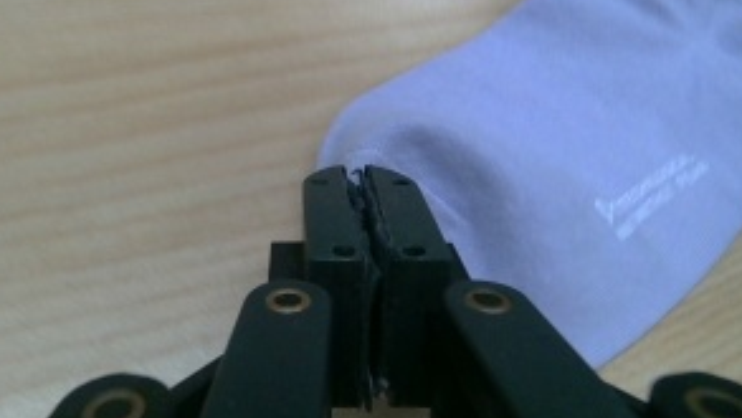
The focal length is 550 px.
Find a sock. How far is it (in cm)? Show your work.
Location: (598, 138)
Opposite edges: (518, 9), (738, 229)
Span in the image = √((738 − 518)² + (229 − 9)²) = 311 px
Actual span ≈ 8.2 cm
Depth = focal length × actual span ÷ span in the image = 550 × 8.2 ÷ 311 = 14.5 cm
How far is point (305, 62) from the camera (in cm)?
15.0
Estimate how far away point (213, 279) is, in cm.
11.6
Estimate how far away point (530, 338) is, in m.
0.063
